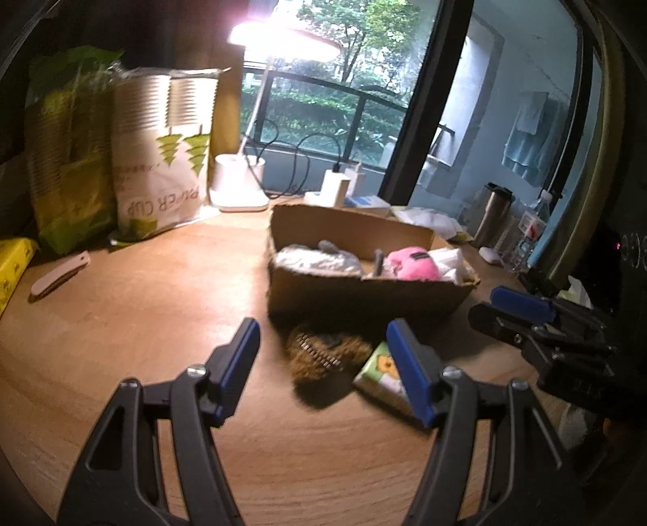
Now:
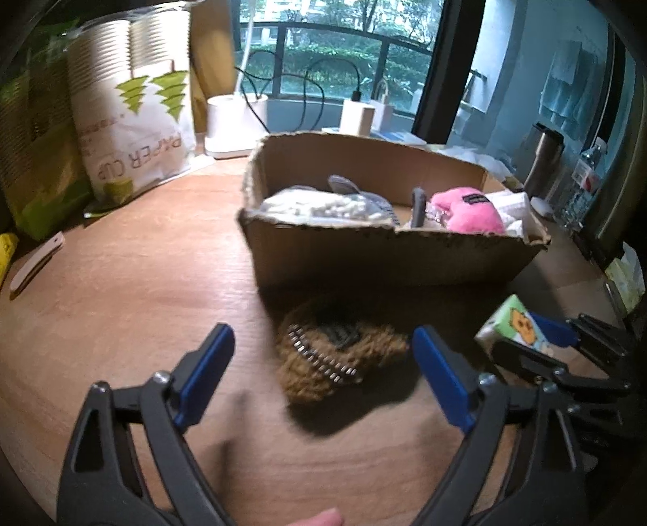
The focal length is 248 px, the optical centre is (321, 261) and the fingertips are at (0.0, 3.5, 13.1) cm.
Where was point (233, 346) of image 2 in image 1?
[259, 344]
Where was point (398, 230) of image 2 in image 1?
[363, 278]
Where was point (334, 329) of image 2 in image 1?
[325, 336]
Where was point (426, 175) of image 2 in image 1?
[386, 236]
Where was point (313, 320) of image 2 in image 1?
[312, 331]
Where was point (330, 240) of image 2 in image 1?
[322, 284]
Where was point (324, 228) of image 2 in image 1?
[321, 276]
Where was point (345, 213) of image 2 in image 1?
[331, 267]
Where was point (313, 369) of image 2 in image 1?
[314, 359]
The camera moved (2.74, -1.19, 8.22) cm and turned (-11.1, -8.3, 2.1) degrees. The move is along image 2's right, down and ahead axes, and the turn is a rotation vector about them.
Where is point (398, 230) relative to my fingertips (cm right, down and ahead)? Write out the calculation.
Match in image 1: (363, 278)
Lens distortion: small
Without the rotation = (363, 278) rotated by (11.1, 8.3, -2.1) degrees = (401, 227)
Disparity in x = 401 - 398 = 3 px, too small to triangulate
Estimated depth ≈ 12.4 cm
Right of the camera ≈ 4.0 cm
Down from the camera ≈ -1.6 cm
From the fingertips = (right, down, depth) - fingertips = (4.0, -1.6, 12.4) - (0.0, 3.5, 13.1) = (4.0, -5.1, -0.7) cm
Would closing now pinch that exact spot? no
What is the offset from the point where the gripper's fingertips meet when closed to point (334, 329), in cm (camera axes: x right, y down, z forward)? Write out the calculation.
Match in image 1: (325, 336)
Lens distortion: small
Without the rotation = (325, 336) rotated by (11.1, 8.3, -2.1) degrees = (362, 286)
Disparity in y = 286 - 329 = -43 px
Pixels from centre = 286 - 261 = 25 px
Depth = (focal length · move down - pixels from centre · move ahead) / disparity = (248 · (-1.19) - 25 · 8.22) / (-43) = (-295.12 - 205.5) / (-43) = -500.62 / (-43) = 11.6 cm
Right of the camera = (x - centre x) · depth / focal length = (334 - 321) · 11.6 / 248 = 0.6 cm
Down from the camera = (y - centre y) · depth / focal length = (329 - 261) · 11.6 / 248 = 3.2 cm
From the fingertips = (right, down, depth) - fingertips = (0.6, 3.2, 11.6) - (0.0, 3.5, 13.1) = (0.6, -0.3, -1.5) cm
Would closing now pinch that exact spot? yes
